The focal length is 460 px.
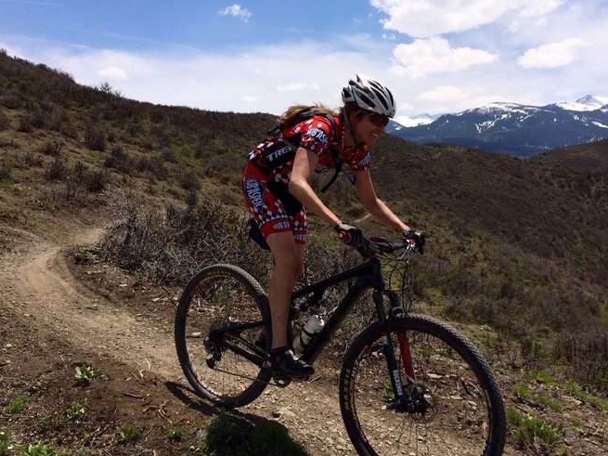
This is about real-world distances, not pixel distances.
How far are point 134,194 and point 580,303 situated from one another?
65.9 ft

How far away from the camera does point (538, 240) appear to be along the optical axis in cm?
4140

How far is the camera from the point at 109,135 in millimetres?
21138

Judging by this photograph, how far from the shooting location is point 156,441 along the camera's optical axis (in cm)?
316

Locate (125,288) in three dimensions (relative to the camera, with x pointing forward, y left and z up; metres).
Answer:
(6.13, 2.37, -0.80)

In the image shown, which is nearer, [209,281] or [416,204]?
[209,281]

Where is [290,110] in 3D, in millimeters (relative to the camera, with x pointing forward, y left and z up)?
(3358, 100, 857)

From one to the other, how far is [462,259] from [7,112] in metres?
22.0

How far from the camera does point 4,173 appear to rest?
1058 cm

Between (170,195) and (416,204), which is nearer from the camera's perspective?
(170,195)

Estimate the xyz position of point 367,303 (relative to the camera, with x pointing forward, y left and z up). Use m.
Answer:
(6.36, -0.88, -1.05)

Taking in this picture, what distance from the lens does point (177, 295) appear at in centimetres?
615

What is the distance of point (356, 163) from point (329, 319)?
1203 millimetres

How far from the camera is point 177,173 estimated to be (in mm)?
19529

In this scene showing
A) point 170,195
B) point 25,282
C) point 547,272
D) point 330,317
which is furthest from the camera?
point 547,272

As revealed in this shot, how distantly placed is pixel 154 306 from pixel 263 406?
2.42m

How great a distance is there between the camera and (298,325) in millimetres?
4619

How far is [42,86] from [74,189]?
18782 millimetres

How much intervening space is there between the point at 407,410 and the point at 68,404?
249cm

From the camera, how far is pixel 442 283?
50.8 ft

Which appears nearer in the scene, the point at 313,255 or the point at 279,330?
the point at 279,330

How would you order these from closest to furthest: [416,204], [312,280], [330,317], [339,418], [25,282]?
1. [330,317]
2. [339,418]
3. [25,282]
4. [312,280]
5. [416,204]

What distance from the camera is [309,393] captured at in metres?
4.38
